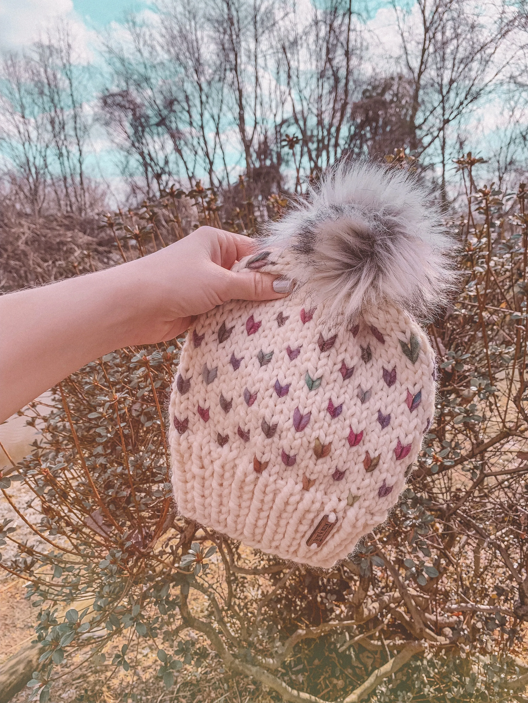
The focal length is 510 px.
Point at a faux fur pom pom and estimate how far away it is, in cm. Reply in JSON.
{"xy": [367, 242], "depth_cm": 40.2}
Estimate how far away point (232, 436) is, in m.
0.428
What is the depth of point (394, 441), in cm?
40.0
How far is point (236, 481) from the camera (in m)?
0.429
